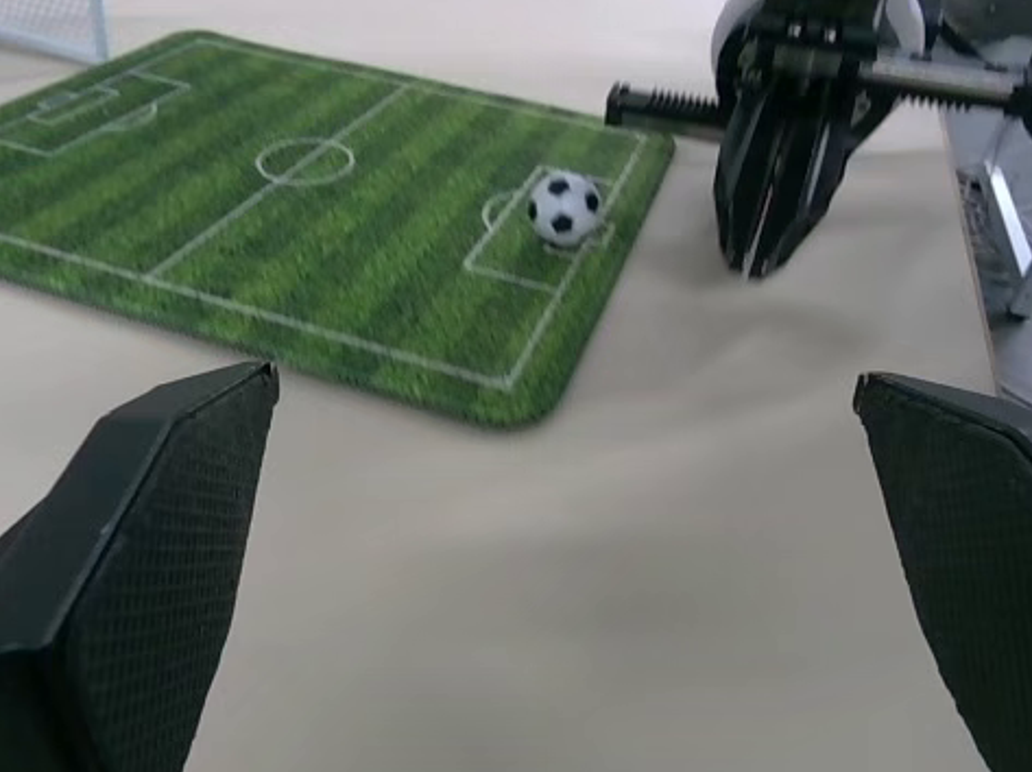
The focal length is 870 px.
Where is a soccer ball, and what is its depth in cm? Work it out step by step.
Position in the image: (566, 203)
Edges: (532, 193), (598, 226)
Size in pixels = √((598 - 532)² + (226 - 193)²) = 74 px
Real size ≈ 2.3 cm
Distance = focal length × real size / size in pixels = 870 × 2.3 / 74 = 27.0 cm
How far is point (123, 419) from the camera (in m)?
0.07
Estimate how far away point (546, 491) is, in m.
0.19
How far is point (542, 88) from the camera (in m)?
0.38
